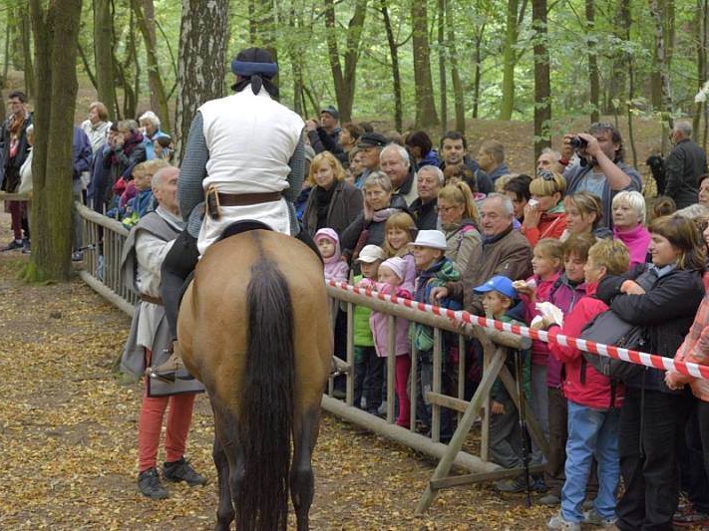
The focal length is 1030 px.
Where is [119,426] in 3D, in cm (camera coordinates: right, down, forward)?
(-197, 136, 866)

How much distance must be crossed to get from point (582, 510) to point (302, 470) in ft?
6.47

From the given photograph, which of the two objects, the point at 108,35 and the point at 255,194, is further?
the point at 108,35

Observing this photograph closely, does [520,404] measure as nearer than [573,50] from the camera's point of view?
Yes

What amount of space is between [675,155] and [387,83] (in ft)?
79.3

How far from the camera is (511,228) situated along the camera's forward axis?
7510 millimetres

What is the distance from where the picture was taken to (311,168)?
974 cm

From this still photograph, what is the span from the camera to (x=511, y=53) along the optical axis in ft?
75.0

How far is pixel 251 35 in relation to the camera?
983 inches

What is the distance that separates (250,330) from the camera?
5.11 meters

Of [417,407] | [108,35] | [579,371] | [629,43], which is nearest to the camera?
[579,371]

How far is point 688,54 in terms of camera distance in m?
25.8

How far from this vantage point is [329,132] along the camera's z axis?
47.2ft

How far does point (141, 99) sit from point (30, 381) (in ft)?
91.8

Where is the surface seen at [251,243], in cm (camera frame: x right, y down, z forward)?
(-53, -11, 536)

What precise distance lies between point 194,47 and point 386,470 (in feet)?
18.0

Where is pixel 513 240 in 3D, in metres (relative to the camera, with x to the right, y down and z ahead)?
(1.13, -0.18, 7.41)

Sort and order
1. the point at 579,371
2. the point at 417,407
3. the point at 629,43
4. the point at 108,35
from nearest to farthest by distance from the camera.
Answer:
the point at 579,371
the point at 417,407
the point at 629,43
the point at 108,35

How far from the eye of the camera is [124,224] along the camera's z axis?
12023mm

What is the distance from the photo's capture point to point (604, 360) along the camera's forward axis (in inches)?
232

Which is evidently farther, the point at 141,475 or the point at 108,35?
the point at 108,35

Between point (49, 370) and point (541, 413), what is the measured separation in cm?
562

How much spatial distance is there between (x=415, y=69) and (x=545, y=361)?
57.2 ft
